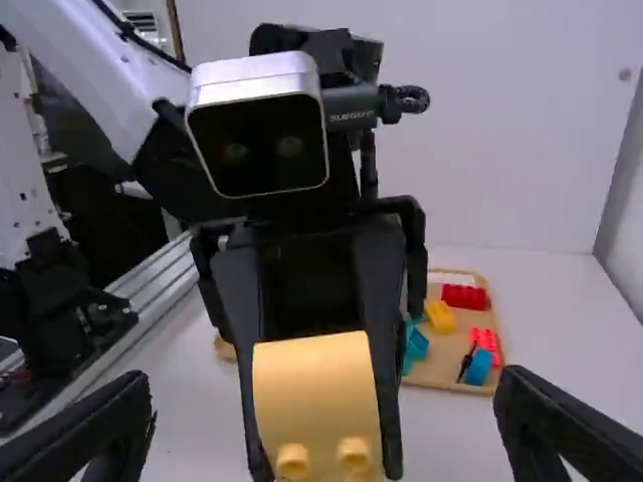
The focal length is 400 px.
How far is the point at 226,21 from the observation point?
0.722 metres

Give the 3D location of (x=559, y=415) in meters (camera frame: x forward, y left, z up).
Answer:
(0.070, -0.042, -0.030)

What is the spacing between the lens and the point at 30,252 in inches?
14.88

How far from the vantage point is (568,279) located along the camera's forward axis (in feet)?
2.138

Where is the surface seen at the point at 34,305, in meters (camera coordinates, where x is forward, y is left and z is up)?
(0.393, 0.290, -0.061)

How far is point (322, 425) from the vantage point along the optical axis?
101 millimetres

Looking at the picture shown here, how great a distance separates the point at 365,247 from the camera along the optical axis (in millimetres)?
149

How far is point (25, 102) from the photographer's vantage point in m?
0.352

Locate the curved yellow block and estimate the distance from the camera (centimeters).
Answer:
[314, 396], 10.1 centimeters

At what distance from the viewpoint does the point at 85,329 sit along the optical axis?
48.2 cm

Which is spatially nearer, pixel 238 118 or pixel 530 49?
pixel 238 118

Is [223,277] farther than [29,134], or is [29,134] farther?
[29,134]

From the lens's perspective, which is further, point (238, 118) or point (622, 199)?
point (622, 199)

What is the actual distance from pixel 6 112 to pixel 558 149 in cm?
75.4

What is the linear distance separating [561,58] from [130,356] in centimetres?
78.2

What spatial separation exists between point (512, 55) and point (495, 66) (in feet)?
0.094

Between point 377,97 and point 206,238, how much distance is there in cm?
9.3

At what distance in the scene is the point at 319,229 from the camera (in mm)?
159
